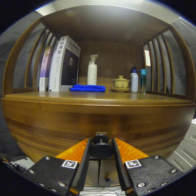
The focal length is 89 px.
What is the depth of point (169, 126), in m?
0.157
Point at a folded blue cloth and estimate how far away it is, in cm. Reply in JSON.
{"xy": [87, 88], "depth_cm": 33.9}
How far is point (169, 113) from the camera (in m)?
0.151
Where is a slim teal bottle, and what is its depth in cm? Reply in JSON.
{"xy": [143, 77], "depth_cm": 39.6}
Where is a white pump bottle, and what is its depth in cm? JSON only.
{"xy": [92, 70], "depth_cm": 36.8}
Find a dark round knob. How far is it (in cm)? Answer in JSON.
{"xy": [101, 145], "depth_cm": 11.2}
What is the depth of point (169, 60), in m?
0.237
